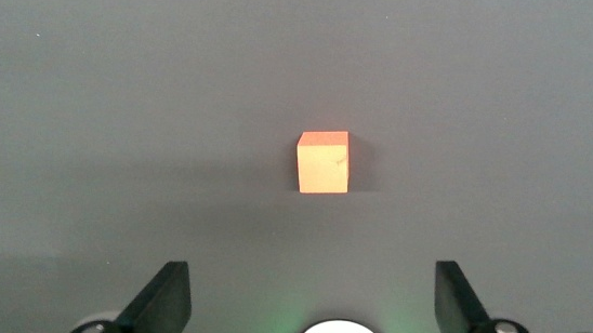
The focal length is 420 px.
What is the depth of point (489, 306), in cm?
61.8
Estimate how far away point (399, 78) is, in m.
0.540
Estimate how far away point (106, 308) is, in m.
0.664
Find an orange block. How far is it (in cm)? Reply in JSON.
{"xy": [323, 150], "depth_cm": 51.2}
